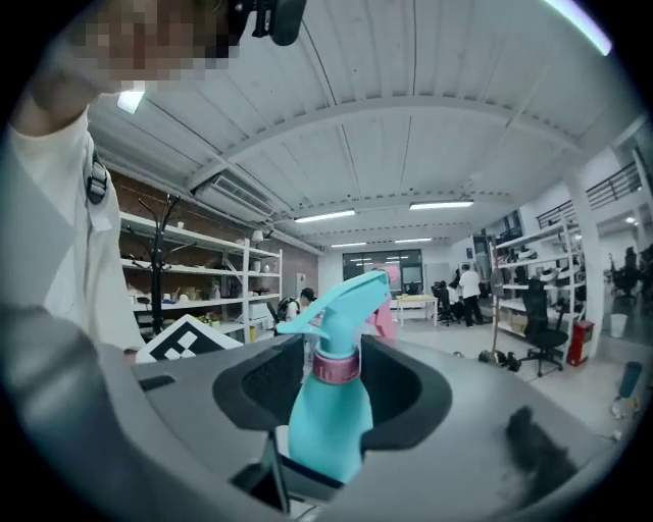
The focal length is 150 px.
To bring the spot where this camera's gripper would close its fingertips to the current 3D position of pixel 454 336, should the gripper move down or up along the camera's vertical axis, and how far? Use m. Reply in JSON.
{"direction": "down", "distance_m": 1.633}

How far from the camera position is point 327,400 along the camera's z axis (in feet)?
0.277

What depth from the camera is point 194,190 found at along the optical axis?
1.999 m

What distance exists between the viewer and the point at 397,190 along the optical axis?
108.57 inches

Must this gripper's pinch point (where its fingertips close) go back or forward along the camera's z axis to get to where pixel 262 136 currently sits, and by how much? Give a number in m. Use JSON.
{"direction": "forward", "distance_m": 1.349}

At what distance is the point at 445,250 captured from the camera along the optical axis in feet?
16.260

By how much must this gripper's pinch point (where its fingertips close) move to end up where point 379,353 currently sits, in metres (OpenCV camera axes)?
(0.036, 0.001, -0.025)

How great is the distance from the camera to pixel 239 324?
7.673 feet

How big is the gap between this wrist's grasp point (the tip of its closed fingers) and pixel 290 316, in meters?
2.470

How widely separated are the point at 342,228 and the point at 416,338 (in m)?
3.712

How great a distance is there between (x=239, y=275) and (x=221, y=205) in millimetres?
1343

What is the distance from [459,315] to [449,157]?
13.519 ft

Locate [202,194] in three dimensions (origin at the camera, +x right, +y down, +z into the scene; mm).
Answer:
(-2053, -1099, 1952)

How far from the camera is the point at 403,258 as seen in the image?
5287 mm

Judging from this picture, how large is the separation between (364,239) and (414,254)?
1.995m

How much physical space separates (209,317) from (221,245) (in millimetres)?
1190

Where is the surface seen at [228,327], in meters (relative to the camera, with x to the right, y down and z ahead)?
(-1.650, 1.074, 2.127)

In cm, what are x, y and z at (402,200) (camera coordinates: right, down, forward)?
(153.8, -130.0, 293.2)

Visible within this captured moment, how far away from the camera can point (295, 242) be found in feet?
15.213

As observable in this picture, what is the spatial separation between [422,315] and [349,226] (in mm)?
4001

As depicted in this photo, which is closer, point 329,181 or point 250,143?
point 250,143

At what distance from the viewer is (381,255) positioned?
5.410m

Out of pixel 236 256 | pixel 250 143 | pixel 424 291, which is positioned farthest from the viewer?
pixel 424 291

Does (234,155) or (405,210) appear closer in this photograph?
(234,155)

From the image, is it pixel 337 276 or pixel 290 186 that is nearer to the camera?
pixel 290 186

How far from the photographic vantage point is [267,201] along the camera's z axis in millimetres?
2946

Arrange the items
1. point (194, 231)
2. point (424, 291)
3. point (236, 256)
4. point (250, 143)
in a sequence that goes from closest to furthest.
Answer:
point (250, 143) → point (194, 231) → point (236, 256) → point (424, 291)
